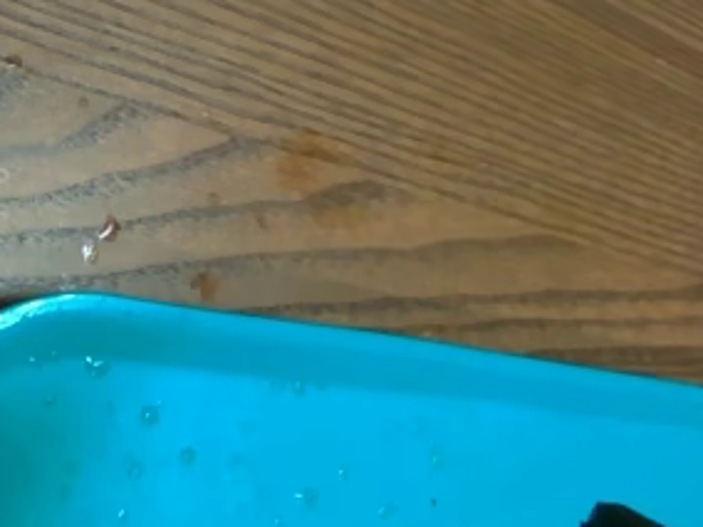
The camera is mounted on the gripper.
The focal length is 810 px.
Prompt: For the log: distance between point (644, 105) and point (112, 454)?
a) 0.12 metres
b) 0.25 metres
Response: b

Prompt: Judging from the image, how far is point (184, 436) from point (303, 298)?
a) 0.11 metres
b) 0.05 metres
c) 0.03 metres
Response: b

Prompt: How much distance separates the camera from point (444, 40)?
a) 0.27 metres
b) 0.12 metres
c) 0.18 metres
Response: a

